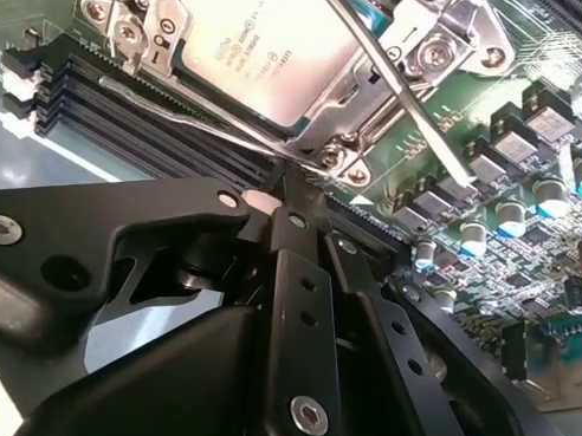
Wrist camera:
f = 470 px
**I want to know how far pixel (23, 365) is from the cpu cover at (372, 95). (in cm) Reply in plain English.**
About 10.0 cm, straight-line.

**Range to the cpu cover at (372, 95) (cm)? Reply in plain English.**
12.4 cm from the camera.

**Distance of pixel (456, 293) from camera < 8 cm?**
No

